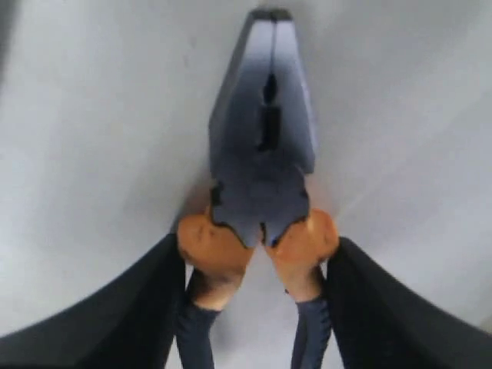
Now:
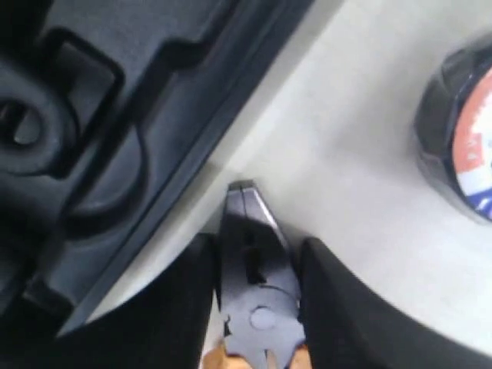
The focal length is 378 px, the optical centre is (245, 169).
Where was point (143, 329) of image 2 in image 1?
on the gripper
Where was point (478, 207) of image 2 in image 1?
out of view
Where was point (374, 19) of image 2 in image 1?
out of view
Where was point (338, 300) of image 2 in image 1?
on the gripper
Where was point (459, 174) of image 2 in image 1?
out of view
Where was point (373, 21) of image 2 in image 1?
out of view
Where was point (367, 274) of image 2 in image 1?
out of view
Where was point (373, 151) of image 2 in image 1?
out of view
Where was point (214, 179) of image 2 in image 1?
out of view
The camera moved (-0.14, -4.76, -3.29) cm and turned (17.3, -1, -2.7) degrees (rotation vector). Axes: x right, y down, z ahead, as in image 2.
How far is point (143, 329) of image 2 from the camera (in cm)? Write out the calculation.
Match in image 1: it moves with the camera, so can't triangulate
Depth ≈ 6.5 cm
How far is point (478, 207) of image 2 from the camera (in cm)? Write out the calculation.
Match in image 1: out of view, so can't triangulate
Depth ≈ 9.1 cm
